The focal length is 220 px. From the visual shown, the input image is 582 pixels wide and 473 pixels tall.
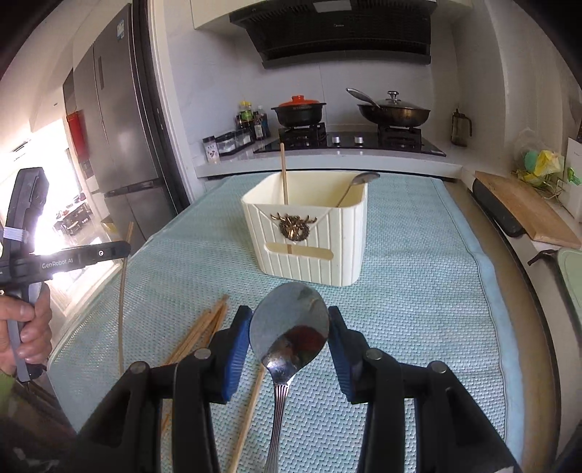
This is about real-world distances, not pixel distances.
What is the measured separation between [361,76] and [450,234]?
3.338ft

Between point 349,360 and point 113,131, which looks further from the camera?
point 113,131

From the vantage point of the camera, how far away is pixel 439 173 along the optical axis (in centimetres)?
56.2

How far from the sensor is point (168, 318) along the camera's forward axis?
30.5 centimetres

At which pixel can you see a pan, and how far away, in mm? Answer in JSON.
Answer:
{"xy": [394, 110], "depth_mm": 632}

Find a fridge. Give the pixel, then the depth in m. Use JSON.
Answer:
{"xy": [116, 127], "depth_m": 0.771}

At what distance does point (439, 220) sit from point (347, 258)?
0.296 meters

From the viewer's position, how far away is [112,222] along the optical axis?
1.381 metres

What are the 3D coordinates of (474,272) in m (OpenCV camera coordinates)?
(0.304, 0.034, 0.269)

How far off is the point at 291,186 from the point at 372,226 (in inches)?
7.12

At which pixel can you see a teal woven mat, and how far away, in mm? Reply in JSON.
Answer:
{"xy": [418, 291], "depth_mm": 279}

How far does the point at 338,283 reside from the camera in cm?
30.4

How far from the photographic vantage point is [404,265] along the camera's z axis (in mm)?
317

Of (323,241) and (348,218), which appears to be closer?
(348,218)

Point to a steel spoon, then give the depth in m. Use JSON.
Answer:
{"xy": [288, 329], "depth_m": 0.112}

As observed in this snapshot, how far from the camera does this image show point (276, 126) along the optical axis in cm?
118.2

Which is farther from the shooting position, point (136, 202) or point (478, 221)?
point (136, 202)

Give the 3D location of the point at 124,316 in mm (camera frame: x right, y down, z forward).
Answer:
(-294, 117, 314)

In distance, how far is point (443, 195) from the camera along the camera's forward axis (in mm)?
482

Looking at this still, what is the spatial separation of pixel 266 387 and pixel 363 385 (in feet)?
0.596

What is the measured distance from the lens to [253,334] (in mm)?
114

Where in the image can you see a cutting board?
(527, 211)

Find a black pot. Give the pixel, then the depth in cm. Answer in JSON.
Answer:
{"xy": [298, 108], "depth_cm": 79.9}
